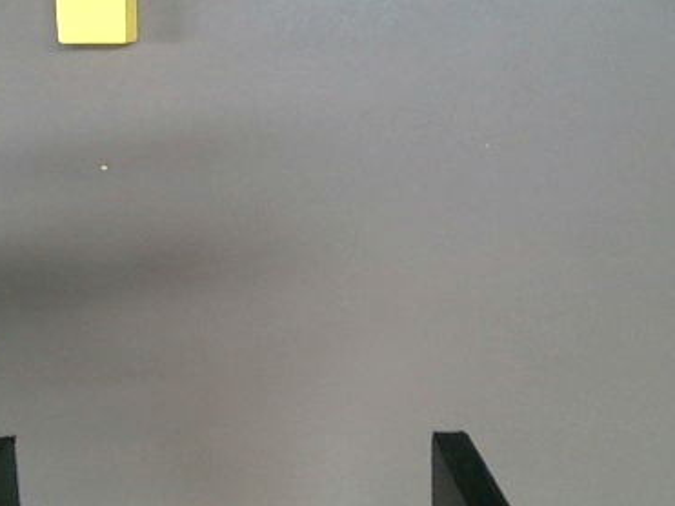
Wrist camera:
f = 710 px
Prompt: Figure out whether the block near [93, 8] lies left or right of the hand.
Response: Left, judging by the image.

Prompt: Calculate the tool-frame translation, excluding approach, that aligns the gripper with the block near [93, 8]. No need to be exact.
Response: You'd move 0.11 m left and 0.15 m up.

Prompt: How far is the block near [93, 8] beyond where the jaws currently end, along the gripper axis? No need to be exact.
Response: Roughly 0.35 m ahead of the tips.

